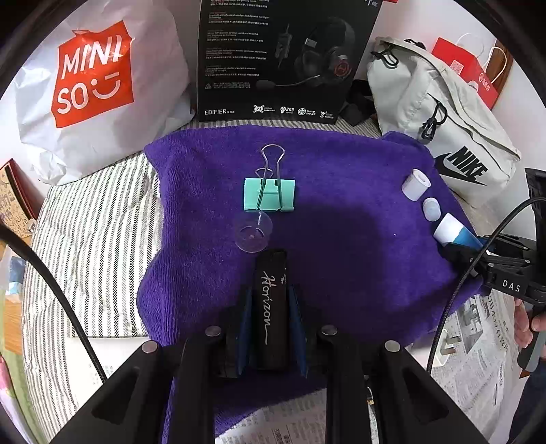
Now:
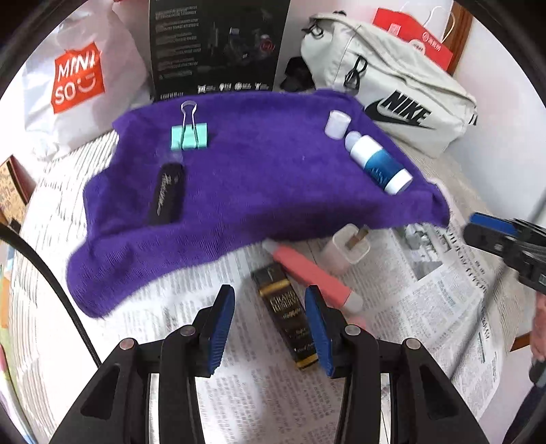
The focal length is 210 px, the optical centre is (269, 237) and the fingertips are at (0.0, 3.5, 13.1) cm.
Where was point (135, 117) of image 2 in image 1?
[182, 148]
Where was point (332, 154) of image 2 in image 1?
[415, 227]
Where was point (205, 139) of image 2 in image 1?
[291, 202]
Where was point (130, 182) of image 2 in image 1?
[193, 269]
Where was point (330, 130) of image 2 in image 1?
[409, 191]
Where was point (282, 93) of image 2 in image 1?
[361, 135]
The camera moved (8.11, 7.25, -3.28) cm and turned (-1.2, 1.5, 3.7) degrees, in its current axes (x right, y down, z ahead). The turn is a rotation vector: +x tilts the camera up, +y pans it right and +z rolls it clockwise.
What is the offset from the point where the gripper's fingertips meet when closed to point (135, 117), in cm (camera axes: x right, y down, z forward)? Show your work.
Same point in image 1: (182, 148)
Lens distortion: too large to triangulate
Depth ≈ 18.6 cm
Right of the camera ≈ -16.4 cm
Down from the camera ≈ -14.7 cm
From the fingertips = (right, down, depth) − fingertips = (-16.4, -14.7, 18.6) − (0.0, 3.5, 13.1) = (-16.4, -18.2, 5.5) cm
Between the fingers? no
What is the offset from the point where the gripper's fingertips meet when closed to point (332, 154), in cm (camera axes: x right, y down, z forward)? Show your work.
Same point in image 1: (415, 227)
Lens distortion: too large to triangulate
Depth ≈ 23.4 cm
Right of the camera ≈ 7.7 cm
Down from the camera ≈ -10.1 cm
From the fingertips = (right, down, depth) − fingertips = (7.7, -10.1, 23.4) − (0.0, 3.5, 13.1) = (7.7, -13.6, 10.3) cm
Between the fingers? no
